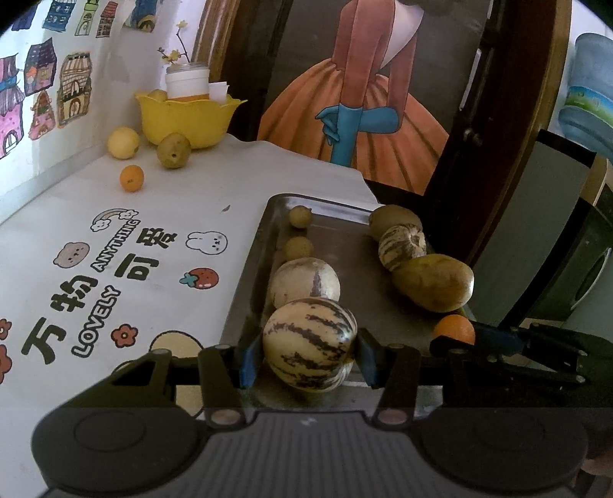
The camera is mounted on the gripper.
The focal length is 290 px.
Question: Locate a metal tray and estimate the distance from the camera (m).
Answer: (345, 245), 0.312 metres

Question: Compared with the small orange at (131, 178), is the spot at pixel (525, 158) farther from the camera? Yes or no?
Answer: Yes.

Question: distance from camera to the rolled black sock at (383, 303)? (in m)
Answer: Not found.

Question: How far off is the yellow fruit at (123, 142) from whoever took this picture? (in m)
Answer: 0.348 metres.

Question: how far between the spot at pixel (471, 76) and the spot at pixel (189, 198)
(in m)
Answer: 0.941 metres.

